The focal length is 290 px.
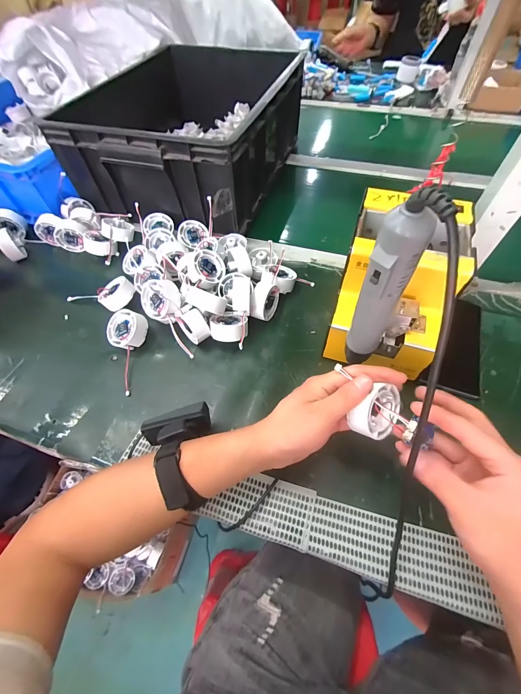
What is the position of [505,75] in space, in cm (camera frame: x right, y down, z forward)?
(66.7, -73.9, 79.7)

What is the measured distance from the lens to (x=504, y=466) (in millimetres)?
217

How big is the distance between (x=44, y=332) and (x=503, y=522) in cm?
59.2

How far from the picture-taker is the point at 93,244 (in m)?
0.52

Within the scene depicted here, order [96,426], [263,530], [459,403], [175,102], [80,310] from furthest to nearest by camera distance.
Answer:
[175,102]
[80,310]
[96,426]
[263,530]
[459,403]

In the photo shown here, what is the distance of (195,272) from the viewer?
0.44m

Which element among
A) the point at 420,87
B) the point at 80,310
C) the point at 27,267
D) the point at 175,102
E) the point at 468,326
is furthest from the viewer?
the point at 420,87

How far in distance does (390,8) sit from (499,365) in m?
1.56

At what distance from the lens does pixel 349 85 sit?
936 millimetres

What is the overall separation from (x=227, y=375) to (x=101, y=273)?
13.37 inches

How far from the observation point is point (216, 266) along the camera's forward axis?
1.498ft

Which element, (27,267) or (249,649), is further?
(27,267)

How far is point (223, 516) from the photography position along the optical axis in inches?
11.97

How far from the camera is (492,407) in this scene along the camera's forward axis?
36.4 cm

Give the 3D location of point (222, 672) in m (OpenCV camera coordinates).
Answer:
(-0.047, 0.405, 0.365)

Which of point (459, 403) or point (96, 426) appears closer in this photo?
point (459, 403)

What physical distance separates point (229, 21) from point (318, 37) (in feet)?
4.25

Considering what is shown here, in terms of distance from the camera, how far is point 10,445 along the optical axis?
68.3cm

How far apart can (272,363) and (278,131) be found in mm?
538

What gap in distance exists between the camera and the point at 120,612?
86.5cm

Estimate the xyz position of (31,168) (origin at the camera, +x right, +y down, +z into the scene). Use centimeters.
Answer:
(-39.3, -30.6, 50.3)

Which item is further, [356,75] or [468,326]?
[356,75]

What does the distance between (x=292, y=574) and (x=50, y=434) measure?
38.9 centimetres
